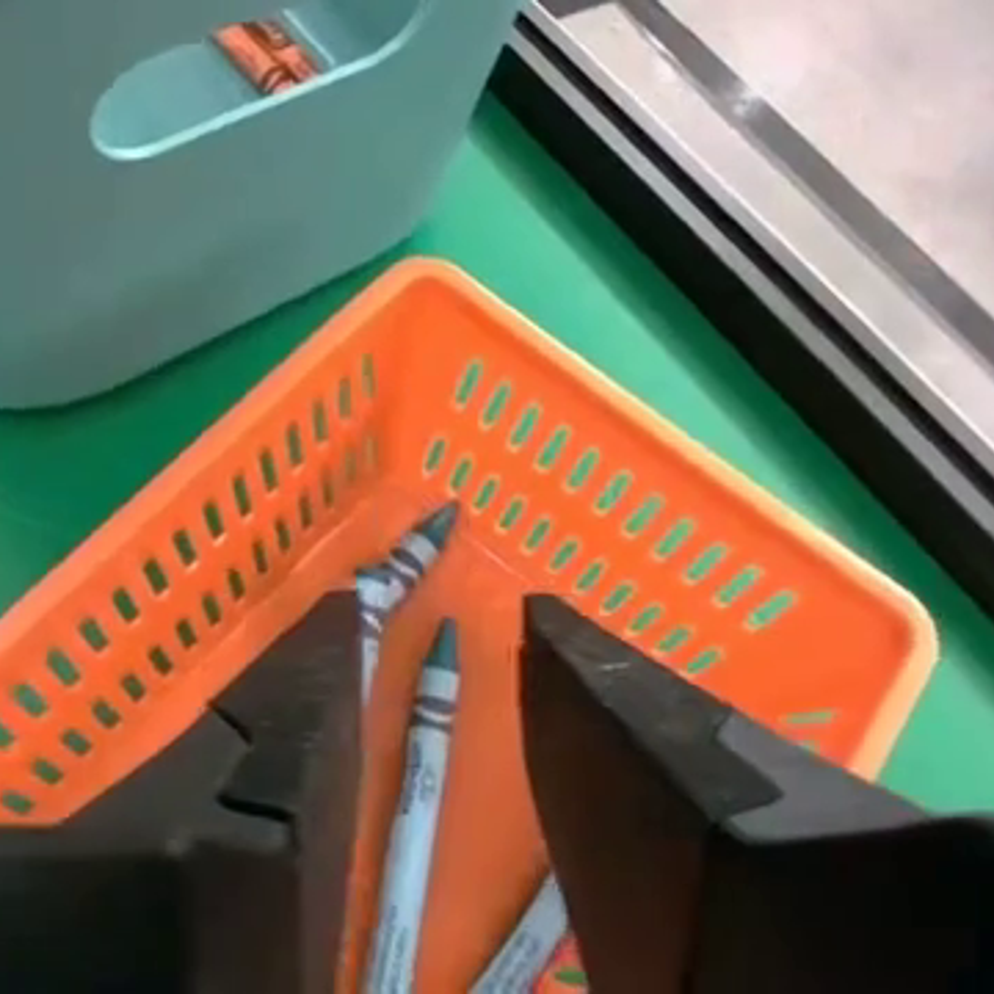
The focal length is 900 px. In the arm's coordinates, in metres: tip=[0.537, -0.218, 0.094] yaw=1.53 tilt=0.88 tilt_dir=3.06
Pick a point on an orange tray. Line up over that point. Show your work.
Orange tray: at (429, 404)
Spot straight below the gripper: (411, 778)
Gap right in the image ≈ 0.003 m
Gap up in the image ≈ 0.070 m
Image right, in the arm's axes = (cos(yaw), sin(yaw)) = (cos(1.53), sin(1.53)) = (0.041, 0.999)
Image up, in the arm's axes = (-sin(yaw), cos(yaw)) = (-0.999, 0.041)
Move = gap right × image right + gap up × image up = 0.003 × (0.041, 0.999) + 0.070 × (-0.999, 0.041) = (-0.070, 0.006) m
Goal = tip + move = (0.537, -0.218) + (-0.070, 0.006) = (0.467, -0.212) m
Length of the move = √((-0.070)² + 0.006²) = 0.070 m
Already lined up (within 0.02 m)? 0.070 ≥ 0.02, so no
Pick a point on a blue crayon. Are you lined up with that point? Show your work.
Blue crayon: at (437, 691)
Spot straight below the gripper: (411, 778)
Gap right in the image ≈ 0.005 m
Gap up in the image ≈ 0.016 m
Image right, in the arm's axes = (cos(yaw), sin(yaw)) = (cos(1.53), sin(1.53)) = (0.041, 0.999)
Image up, in the arm's axes = (-sin(yaw), cos(yaw)) = (-0.999, 0.041)
Move = gap right × image right + gap up × image up = 0.005 × (0.041, 0.999) + 0.016 × (-0.999, 0.041) = (-0.016, 0.006) m
Goal = tip + move = (0.537, -0.218) + (-0.016, 0.006) = (0.521, -0.212) m
Length of the move = √((-0.016)² + 0.006²) = 0.017 m
Lined up (within 0.02 m)? 0.017 < 0.02, so yes
